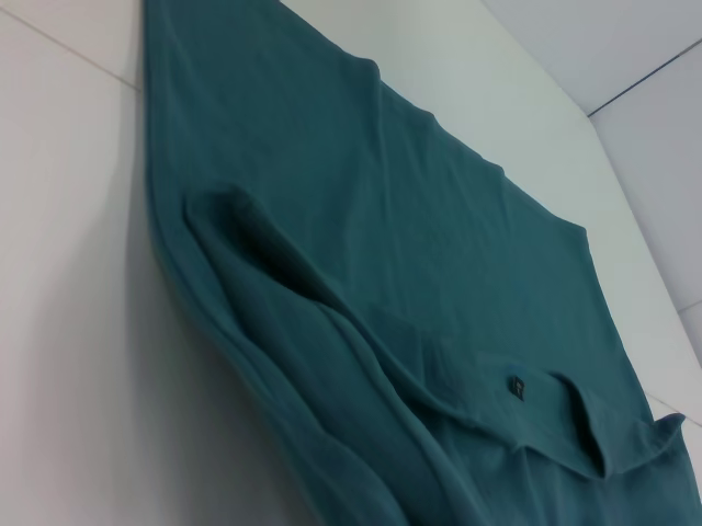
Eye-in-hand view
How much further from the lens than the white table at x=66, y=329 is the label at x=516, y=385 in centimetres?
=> 21.7 centimetres
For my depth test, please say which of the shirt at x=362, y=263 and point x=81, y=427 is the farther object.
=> The shirt at x=362, y=263
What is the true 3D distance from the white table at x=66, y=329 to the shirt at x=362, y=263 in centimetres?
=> 18.6 centimetres
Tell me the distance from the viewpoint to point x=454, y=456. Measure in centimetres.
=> 35.1 centimetres
